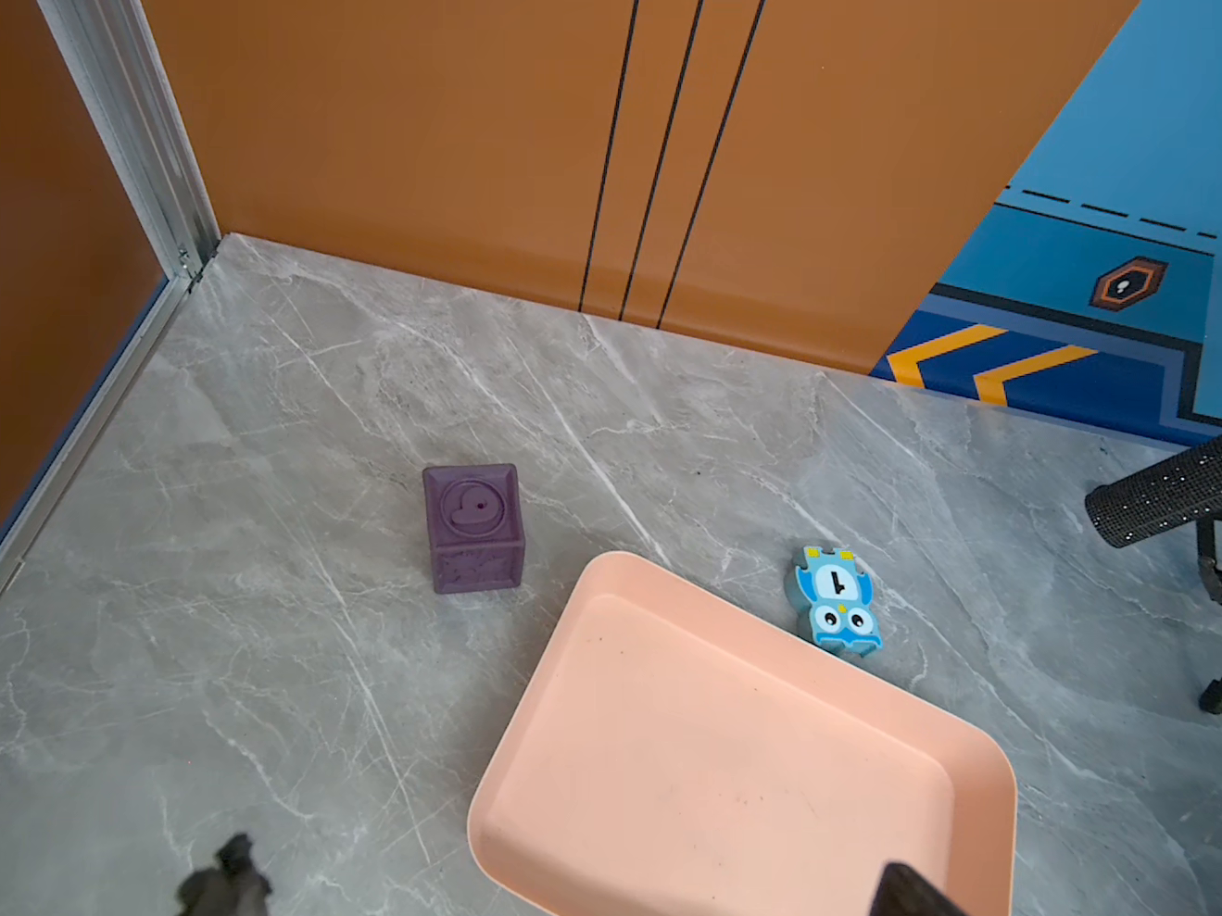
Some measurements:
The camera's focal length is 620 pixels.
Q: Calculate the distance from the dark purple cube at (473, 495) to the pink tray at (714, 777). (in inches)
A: Approx. 8.2 in
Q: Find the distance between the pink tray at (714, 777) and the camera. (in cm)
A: Approx. 36.3 cm
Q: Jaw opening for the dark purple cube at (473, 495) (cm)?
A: Approx. 5.3 cm
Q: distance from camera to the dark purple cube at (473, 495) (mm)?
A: Approx. 366 mm
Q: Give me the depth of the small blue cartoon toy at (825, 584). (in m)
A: Approx. 0.415 m
